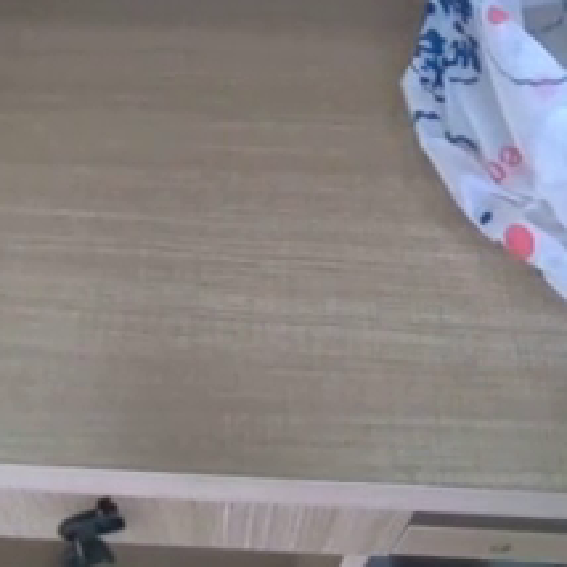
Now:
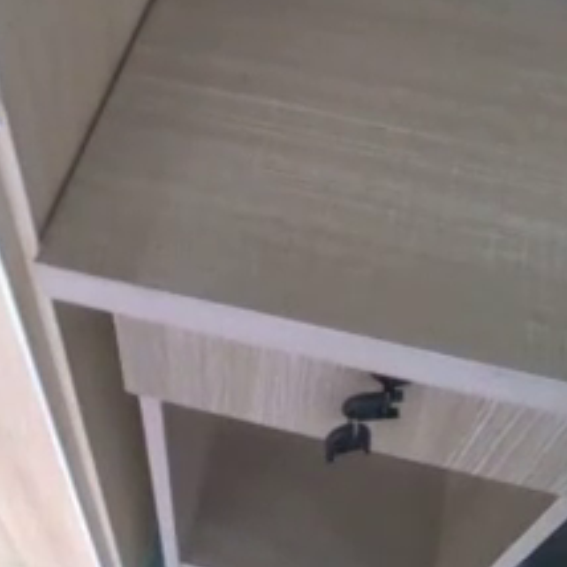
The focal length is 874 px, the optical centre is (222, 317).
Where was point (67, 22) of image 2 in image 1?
out of view
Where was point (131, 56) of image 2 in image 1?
out of view
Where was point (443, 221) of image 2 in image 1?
[131, 312]
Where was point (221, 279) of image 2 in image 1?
out of view
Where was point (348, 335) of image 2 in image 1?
[28, 466]
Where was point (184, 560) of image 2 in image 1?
out of view
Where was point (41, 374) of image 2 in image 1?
out of view
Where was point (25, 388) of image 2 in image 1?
out of view
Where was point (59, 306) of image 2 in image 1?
out of view
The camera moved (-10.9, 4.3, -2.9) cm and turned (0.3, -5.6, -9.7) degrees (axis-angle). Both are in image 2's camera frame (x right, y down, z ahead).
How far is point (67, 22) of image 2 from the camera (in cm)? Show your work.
Match in image 1: out of view, so can't triangulate
Depth by eye ≈ 38.6 cm
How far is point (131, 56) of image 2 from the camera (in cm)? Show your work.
Match in image 1: out of view, so can't triangulate
Depth by eye ≈ 47.7 cm
